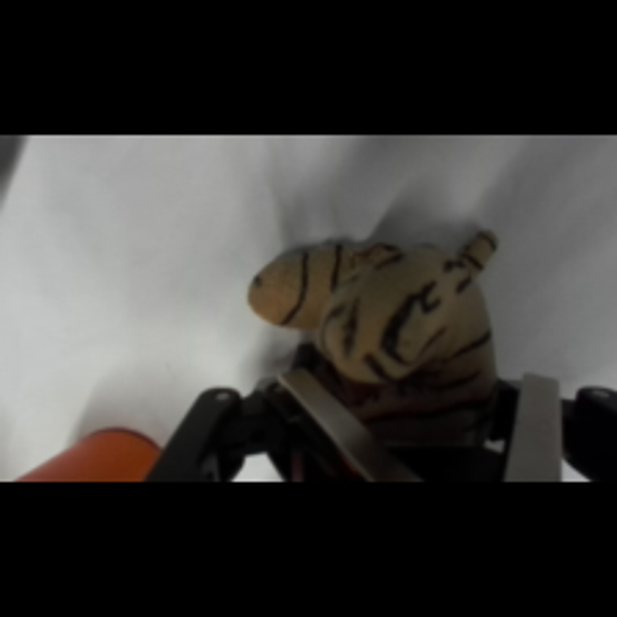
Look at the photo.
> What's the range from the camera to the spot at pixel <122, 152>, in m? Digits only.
0.137
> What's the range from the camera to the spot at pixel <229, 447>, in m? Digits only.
0.100
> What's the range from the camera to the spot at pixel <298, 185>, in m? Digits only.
0.135
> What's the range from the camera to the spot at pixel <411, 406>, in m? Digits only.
0.100
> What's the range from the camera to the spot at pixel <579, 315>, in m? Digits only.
0.139
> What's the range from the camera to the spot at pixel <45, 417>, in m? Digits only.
0.166
